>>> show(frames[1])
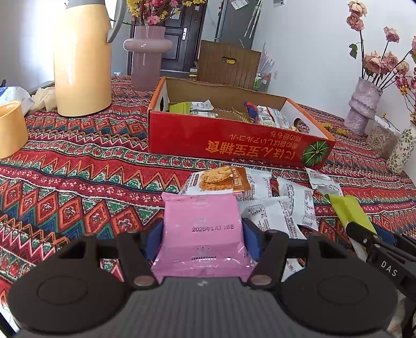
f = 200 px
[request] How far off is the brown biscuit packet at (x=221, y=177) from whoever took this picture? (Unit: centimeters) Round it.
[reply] About 24 cm.
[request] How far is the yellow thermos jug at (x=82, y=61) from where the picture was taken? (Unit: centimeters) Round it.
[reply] About 30 cm.
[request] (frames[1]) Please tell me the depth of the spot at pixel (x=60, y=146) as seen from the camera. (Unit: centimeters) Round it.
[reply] About 26 cm.
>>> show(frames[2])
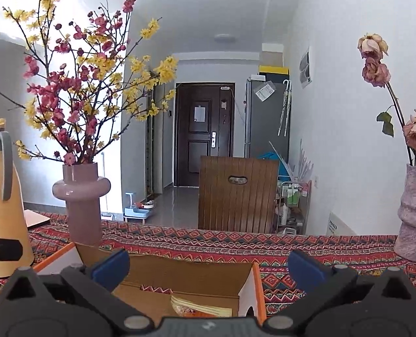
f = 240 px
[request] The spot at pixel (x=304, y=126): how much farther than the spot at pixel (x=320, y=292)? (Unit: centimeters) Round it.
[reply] About 219 cm.
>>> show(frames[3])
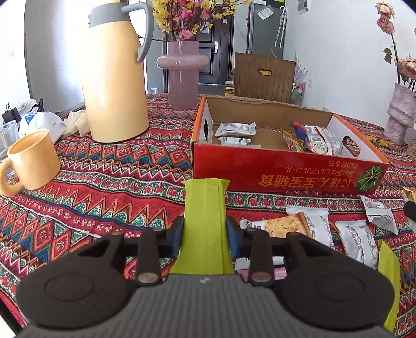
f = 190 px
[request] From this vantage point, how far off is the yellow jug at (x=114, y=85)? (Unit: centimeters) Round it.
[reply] About 31 cm.
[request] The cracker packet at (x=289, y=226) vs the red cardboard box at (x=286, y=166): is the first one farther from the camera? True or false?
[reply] False.
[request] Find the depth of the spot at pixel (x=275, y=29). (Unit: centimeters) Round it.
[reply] About 222 cm.
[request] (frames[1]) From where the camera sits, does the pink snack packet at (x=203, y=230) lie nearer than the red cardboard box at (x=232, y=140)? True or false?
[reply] True.
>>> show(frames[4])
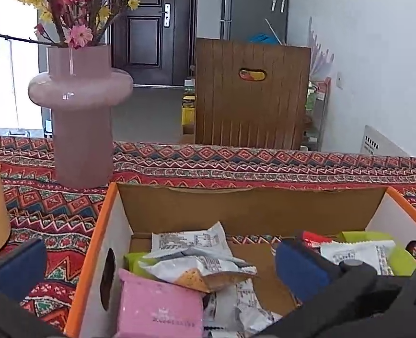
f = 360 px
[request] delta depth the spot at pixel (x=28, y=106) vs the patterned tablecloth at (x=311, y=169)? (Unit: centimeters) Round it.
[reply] About 200 cm.
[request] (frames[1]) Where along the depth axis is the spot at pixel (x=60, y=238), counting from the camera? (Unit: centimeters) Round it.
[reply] About 15 cm.
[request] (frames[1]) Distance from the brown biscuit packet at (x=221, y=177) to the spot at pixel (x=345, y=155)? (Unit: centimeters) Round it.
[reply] About 41 cm.
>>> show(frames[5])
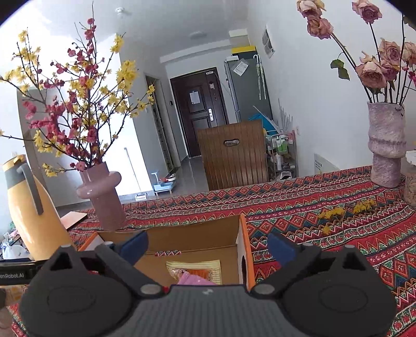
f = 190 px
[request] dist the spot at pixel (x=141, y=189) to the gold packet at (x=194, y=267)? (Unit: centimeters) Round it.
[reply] About 290 cm.
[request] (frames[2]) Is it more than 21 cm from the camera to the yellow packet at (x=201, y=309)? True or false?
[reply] True.
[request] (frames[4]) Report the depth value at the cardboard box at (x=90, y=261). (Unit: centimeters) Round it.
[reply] About 25 cm.
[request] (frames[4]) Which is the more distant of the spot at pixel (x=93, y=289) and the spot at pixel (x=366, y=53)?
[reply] The spot at pixel (x=366, y=53).
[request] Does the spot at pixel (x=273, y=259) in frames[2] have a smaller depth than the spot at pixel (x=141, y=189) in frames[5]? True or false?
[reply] True.
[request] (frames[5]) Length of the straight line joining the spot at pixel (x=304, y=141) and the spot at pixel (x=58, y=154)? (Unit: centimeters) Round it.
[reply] About 171 cm.
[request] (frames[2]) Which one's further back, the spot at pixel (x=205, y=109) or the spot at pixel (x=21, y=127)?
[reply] The spot at pixel (x=205, y=109).
